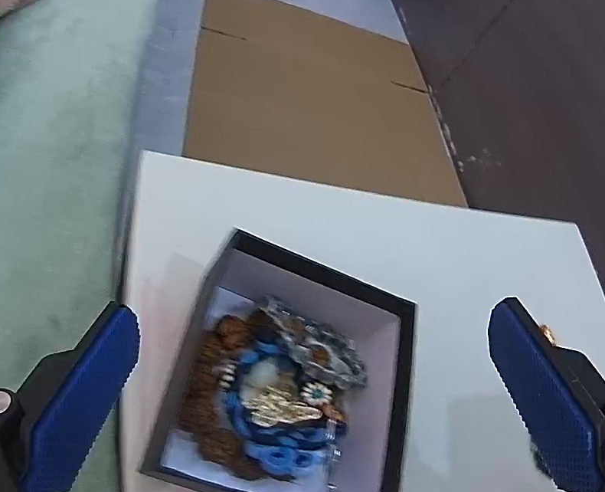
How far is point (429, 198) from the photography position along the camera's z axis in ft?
3.567

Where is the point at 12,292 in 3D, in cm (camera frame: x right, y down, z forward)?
(-15.3, 3.0, 21.5)

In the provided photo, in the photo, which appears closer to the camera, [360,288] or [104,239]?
[360,288]

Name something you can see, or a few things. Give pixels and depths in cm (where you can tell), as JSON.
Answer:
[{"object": "white table", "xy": [465, 245], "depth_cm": 37.7}, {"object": "grey bead bracelet", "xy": [319, 345]}, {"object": "green sheet", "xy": [44, 145], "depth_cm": 26.2}, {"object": "black box", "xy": [392, 379], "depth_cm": 23.0}]

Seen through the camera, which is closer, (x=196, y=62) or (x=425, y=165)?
(x=196, y=62)

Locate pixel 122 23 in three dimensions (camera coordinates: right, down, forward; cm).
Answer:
(-15.8, -18.7, 35.1)

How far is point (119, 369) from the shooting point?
101mm

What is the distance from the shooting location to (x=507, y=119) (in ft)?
3.371

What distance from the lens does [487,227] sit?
1.311 ft

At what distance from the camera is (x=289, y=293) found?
0.826 feet

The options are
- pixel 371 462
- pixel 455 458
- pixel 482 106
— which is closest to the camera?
pixel 371 462

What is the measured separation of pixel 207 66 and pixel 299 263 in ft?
2.957

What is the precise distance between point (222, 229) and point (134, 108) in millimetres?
125

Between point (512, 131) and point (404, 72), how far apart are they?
454 mm

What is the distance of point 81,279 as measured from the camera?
0.790 ft

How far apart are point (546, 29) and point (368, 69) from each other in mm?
521

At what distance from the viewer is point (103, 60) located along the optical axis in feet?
1.046

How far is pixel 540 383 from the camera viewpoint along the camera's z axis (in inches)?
3.35
